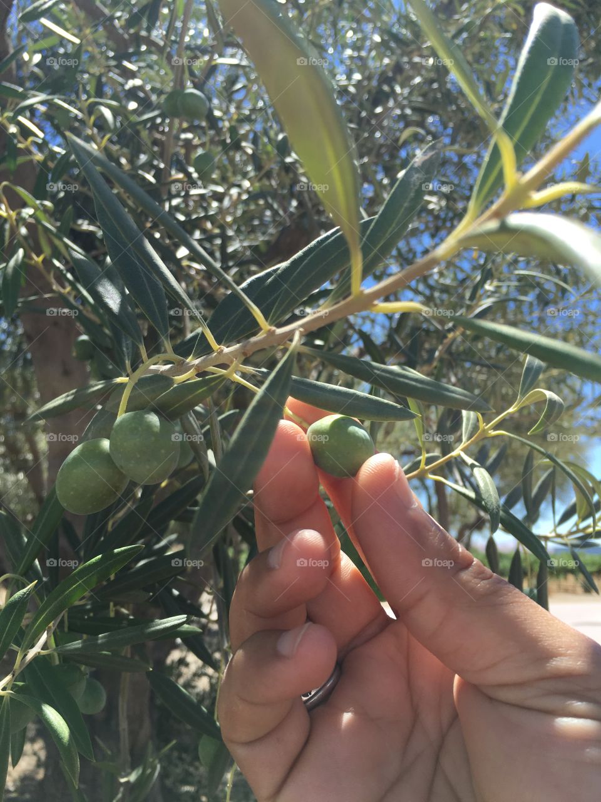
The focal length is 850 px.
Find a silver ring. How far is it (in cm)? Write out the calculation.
Position in the image: (322, 690)
Endpoints: (306, 707), (341, 670)
Span in pixels = √((341 − 306)² + (707 − 670)²) = 51 px
Physical span ≈ 1.8 cm
Depth = focal length × physical span / span in pixels = 850 × 1.8 / 51 = 30.0 cm
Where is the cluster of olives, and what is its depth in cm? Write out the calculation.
Position in the image: (120, 457)
Endpoints: (59, 499), (170, 421)
Span in pixels = √((170 − 59)² + (499 − 421)²) = 136 px
Physical span ≈ 3.5 cm
Depth = focal length × physical span / span in pixels = 850 × 3.5 / 136 = 21.9 cm
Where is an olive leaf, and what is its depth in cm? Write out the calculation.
Position in the image: (241, 458)
Endpoints: (195, 557), (294, 349)
Span in pixels = √((294 − 195)² + (557 − 349)²) = 230 px
Physical span ≈ 5.0 cm
Depth = focal length × physical span / span in pixels = 850 × 5.0 / 230 = 18.5 cm
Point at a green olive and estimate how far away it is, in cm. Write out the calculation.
Position in the image: (340, 445)
Endpoints: (309, 426), (365, 460)
Span in pixels = √((365 − 309)² + (460 − 426)²) = 66 px
Physical span ≈ 1.8 cm
Depth = focal length × physical span / span in pixels = 850 × 1.8 / 66 = 23.2 cm
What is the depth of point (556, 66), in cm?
19.4
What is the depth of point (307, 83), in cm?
17.2
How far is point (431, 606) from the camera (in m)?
0.260
